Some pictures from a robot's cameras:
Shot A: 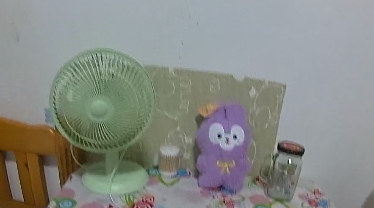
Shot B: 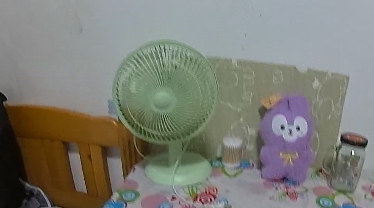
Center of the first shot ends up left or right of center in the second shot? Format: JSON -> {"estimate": "right"}
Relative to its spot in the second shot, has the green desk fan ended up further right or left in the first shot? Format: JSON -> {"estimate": "left"}
